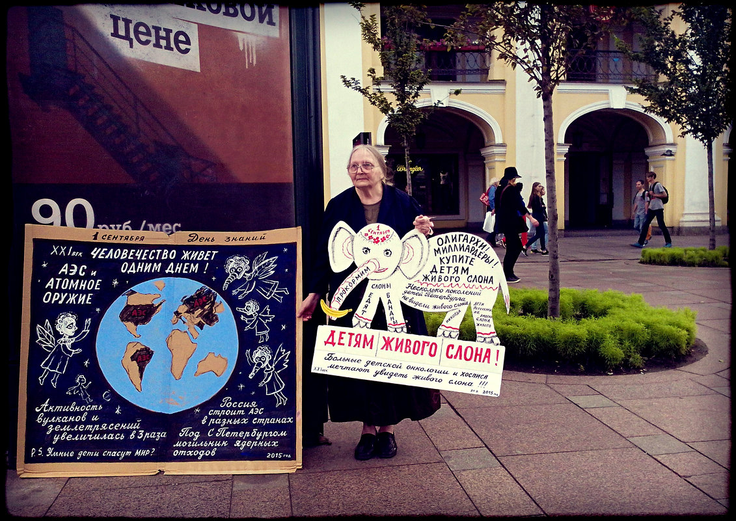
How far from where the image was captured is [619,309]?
575 cm

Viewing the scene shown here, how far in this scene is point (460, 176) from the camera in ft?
71.6

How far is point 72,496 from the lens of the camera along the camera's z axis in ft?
9.25

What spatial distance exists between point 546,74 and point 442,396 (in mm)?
3129

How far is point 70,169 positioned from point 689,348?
495cm

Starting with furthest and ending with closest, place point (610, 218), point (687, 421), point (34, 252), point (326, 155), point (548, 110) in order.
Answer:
point (610, 218) → point (326, 155) → point (548, 110) → point (687, 421) → point (34, 252)

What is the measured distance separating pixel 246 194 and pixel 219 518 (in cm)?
156

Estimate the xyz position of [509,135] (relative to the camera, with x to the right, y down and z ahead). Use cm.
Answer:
(412, -362, 1783)

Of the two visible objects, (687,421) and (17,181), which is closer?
(17,181)

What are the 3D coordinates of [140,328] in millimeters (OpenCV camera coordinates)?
(-1107, 332, 2986)

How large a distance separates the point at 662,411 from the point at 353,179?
8.11ft

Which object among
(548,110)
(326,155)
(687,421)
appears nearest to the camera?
(687,421)

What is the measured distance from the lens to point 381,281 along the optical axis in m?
3.12

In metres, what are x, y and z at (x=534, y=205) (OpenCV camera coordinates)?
(3.68, -1.22, 13.57)

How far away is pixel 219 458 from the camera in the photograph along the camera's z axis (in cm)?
298

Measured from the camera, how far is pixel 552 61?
218 inches

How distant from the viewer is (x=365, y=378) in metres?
3.10

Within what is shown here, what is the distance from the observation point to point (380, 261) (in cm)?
313

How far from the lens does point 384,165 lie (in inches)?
128

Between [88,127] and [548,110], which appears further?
[548,110]

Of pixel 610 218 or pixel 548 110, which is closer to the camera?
pixel 548 110

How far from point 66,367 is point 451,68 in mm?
16444

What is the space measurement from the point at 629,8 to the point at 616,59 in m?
13.6
